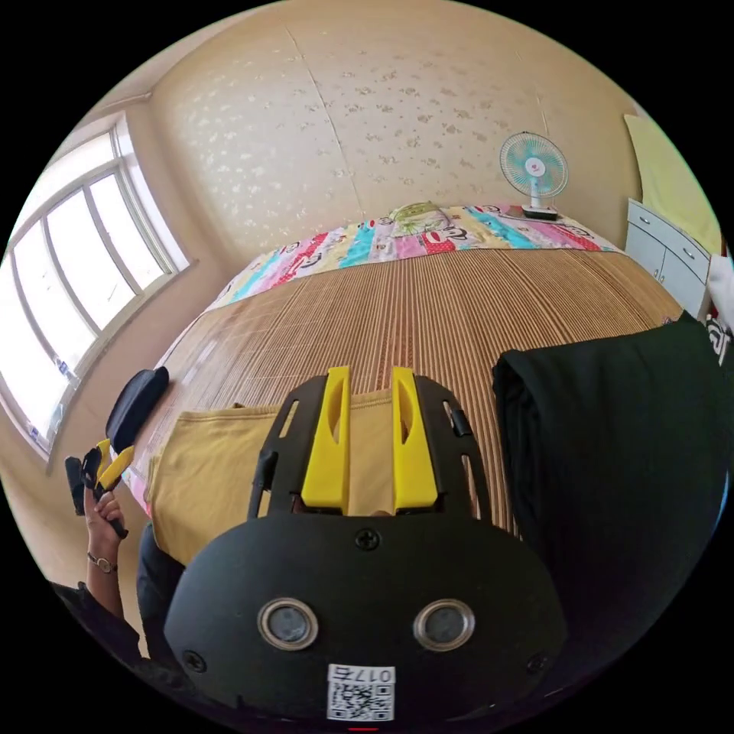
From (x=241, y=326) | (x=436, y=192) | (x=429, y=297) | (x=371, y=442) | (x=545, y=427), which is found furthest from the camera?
(x=436, y=192)

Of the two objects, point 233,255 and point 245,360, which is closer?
point 245,360

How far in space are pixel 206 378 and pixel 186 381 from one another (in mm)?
135

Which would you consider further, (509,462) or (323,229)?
(323,229)

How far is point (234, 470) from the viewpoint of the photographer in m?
0.296

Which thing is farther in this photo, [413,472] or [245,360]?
[245,360]

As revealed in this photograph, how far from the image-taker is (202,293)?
1425 millimetres

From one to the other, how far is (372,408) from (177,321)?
1.790 meters

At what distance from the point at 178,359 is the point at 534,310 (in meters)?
1.246

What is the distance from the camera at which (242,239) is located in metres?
1.449

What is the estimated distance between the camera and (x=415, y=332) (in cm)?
41.8

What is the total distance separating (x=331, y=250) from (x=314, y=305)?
592 mm

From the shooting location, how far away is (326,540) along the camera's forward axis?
0.044 meters

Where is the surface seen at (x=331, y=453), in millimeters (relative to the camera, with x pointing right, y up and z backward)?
(-12, -28, -73)

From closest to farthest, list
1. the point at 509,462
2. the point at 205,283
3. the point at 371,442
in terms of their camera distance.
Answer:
the point at 509,462
the point at 371,442
the point at 205,283

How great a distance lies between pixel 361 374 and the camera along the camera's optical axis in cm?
38.3

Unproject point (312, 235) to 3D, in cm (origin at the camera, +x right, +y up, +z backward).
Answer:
(-40.4, 106.4, -139.5)

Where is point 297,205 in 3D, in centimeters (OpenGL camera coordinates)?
(-49.4, 123.8, -122.6)

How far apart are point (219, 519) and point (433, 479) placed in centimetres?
35.5

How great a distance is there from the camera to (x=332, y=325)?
0.512m

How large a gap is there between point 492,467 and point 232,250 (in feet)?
7.402

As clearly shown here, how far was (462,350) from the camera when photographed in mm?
352

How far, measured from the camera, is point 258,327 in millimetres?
632
